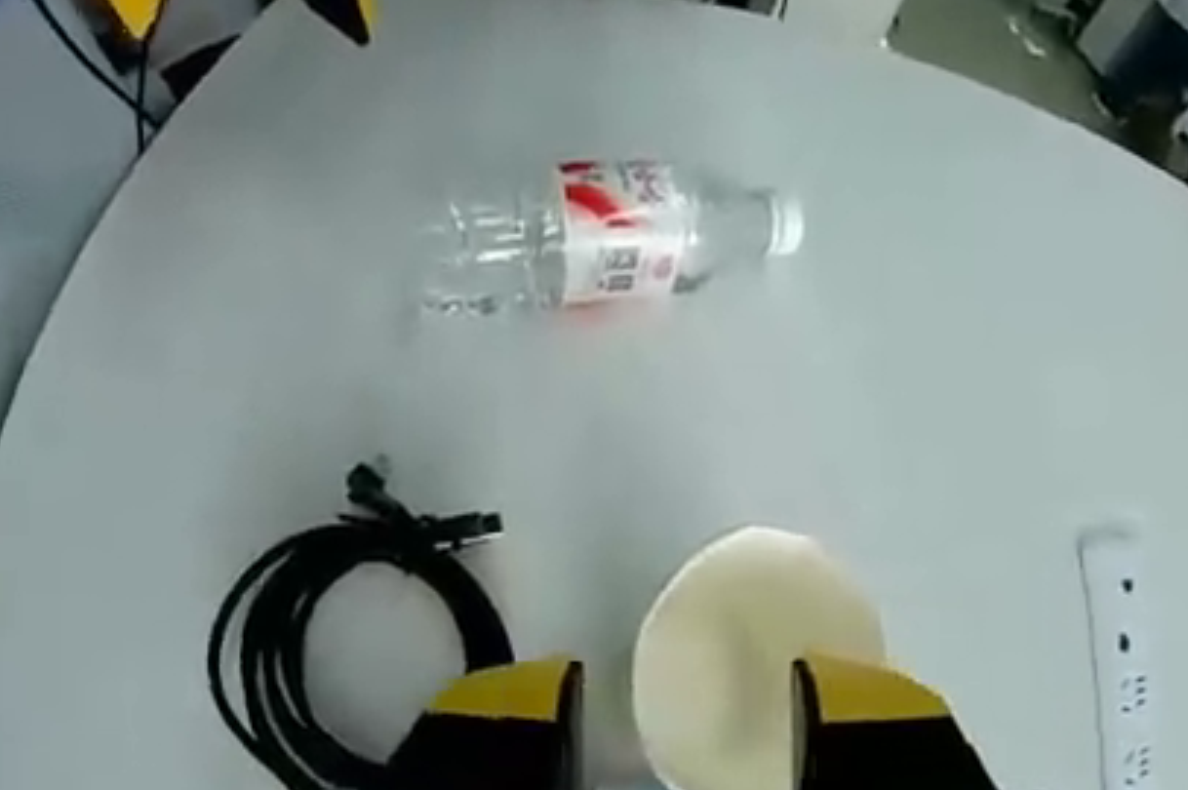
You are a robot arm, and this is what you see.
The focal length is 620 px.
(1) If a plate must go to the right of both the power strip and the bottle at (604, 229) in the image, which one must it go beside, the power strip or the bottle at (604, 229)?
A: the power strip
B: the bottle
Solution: A
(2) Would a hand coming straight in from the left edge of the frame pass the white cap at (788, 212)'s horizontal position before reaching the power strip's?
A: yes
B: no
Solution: A
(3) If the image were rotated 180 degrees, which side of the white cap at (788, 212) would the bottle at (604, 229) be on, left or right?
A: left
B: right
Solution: B
